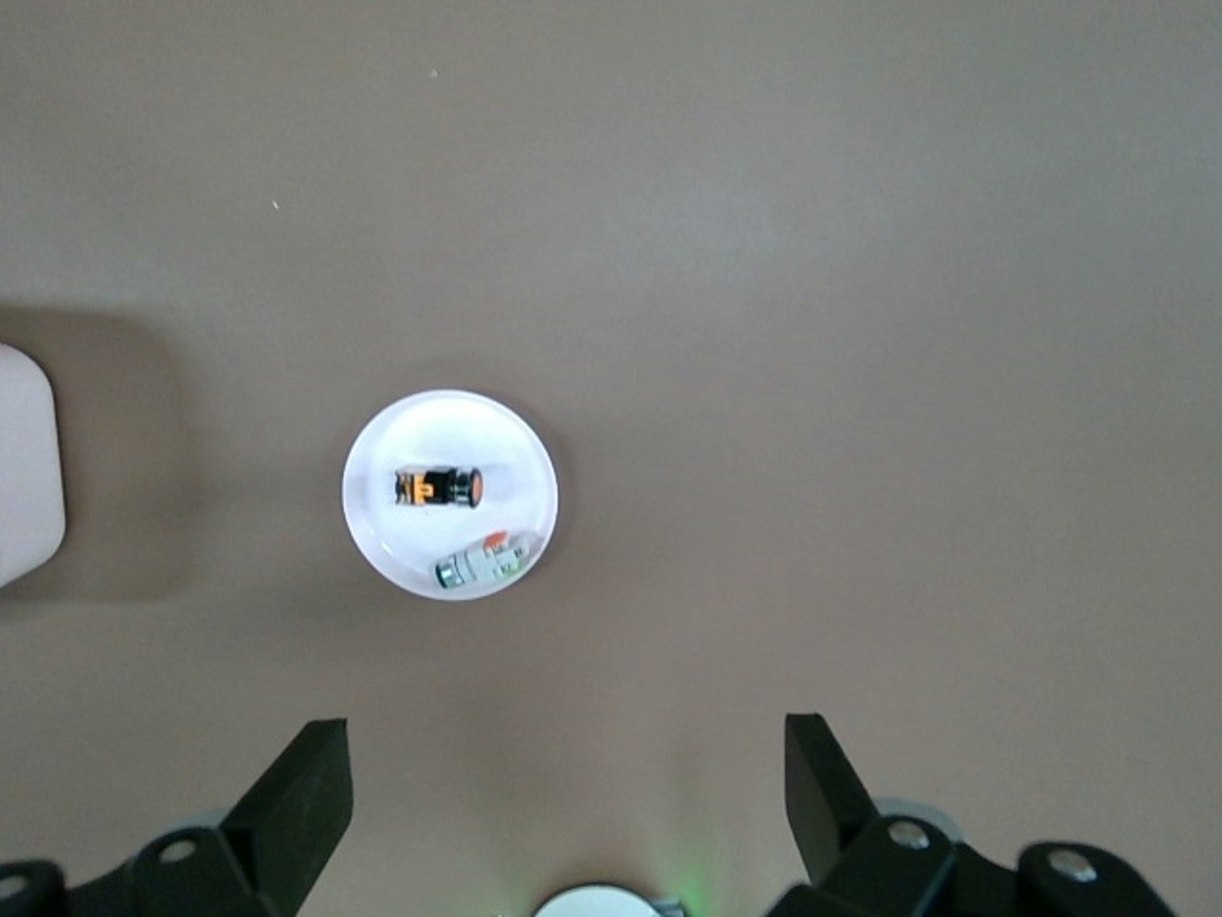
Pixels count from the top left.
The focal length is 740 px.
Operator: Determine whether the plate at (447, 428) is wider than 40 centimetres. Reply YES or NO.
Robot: NO.
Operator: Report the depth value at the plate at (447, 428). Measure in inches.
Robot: 25.1 inches.
